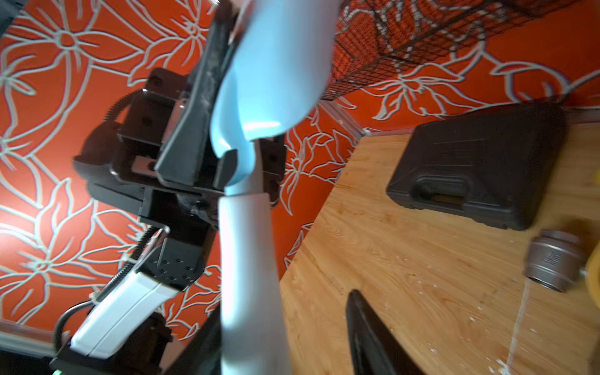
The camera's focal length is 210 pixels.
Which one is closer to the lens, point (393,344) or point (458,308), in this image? point (393,344)
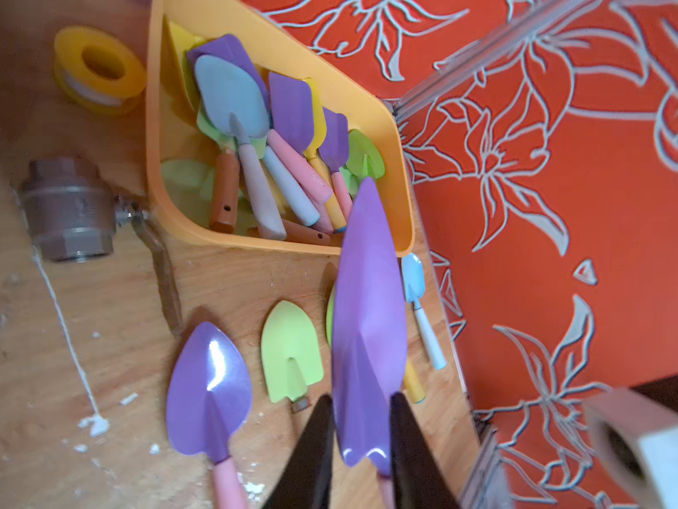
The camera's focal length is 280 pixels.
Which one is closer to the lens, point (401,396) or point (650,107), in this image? point (401,396)
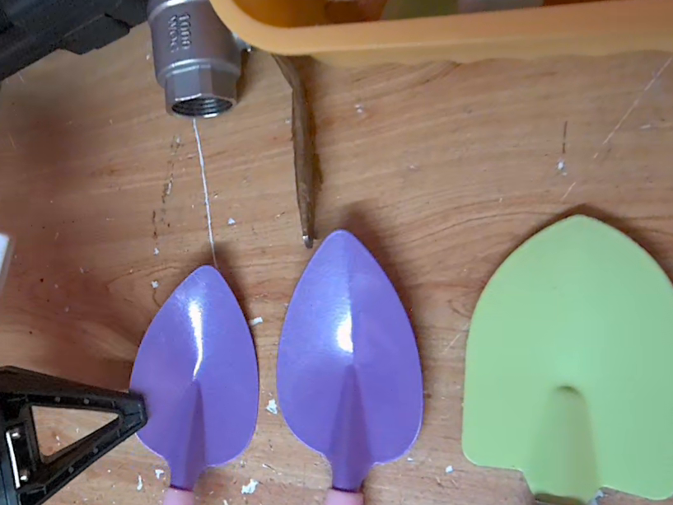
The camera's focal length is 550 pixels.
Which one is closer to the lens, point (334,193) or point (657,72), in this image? point (657,72)
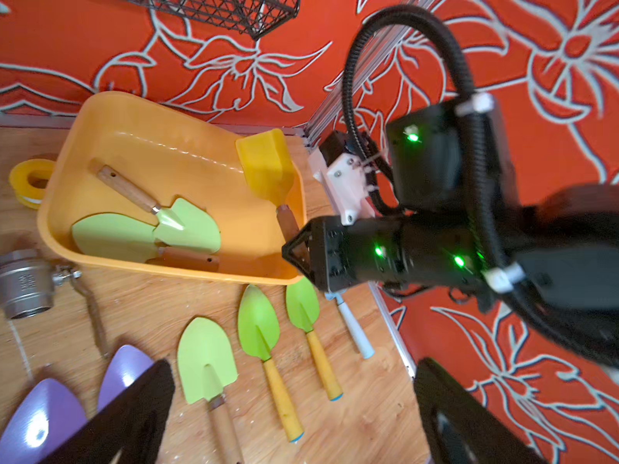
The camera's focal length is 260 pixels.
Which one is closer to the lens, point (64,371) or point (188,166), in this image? point (64,371)
